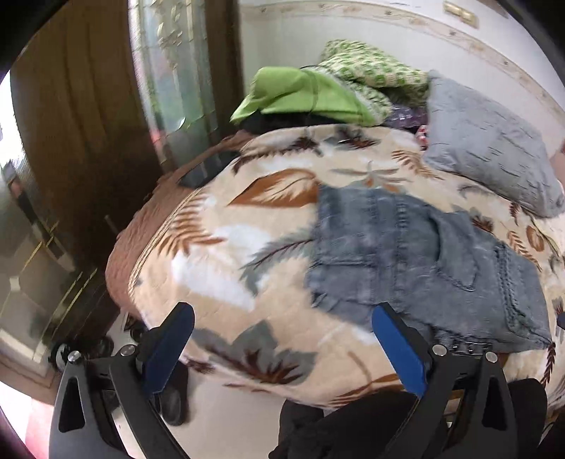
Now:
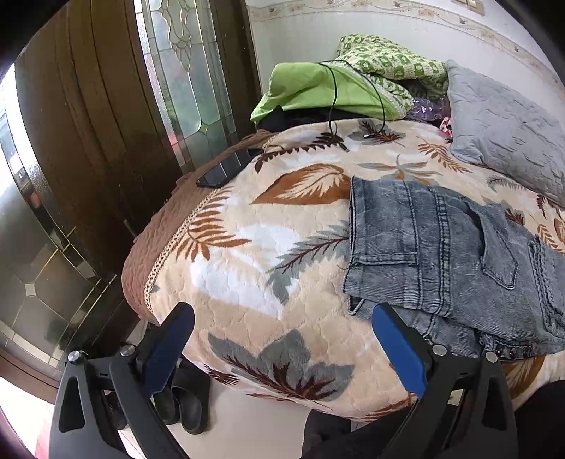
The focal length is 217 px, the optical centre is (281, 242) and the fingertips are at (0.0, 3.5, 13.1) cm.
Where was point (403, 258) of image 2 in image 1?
[361, 259]
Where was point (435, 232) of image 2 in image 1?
[394, 237]
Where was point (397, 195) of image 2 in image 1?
[361, 202]
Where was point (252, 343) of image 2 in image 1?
[227, 332]
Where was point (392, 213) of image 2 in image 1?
[354, 218]
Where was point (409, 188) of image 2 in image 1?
[373, 196]
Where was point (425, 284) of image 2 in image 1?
[381, 283]
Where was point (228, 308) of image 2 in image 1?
[206, 300]
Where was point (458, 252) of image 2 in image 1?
[415, 256]
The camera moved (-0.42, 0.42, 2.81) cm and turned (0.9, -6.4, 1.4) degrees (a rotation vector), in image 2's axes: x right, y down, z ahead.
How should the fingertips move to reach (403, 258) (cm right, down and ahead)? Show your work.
Match in image 1: (361, 259)
Lens distortion: too large to triangulate
Depth ~ 17.3 cm
Right of the camera ~ 10.9 cm
Down from the camera ~ 1.4 cm
Offset = (right, down, depth) - fingertips = (10.9, 1.4, 17.3) - (0.0, 3.5, 13.1) = (10.9, -2.1, 4.2) cm
Would the fingertips close on that exact spot? no
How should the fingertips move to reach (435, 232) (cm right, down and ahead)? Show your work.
Match in image 1: (394, 237)
Lens distortion: too large to triangulate
Depth ~ 17.6 cm
Right of the camera ~ 15.3 cm
Down from the camera ~ -1.1 cm
Offset = (right, down, depth) - fingertips = (15.3, -1.1, 17.6) - (0.0, 3.5, 13.1) = (15.3, -4.6, 4.5) cm
Would the fingertips close on that exact spot? no
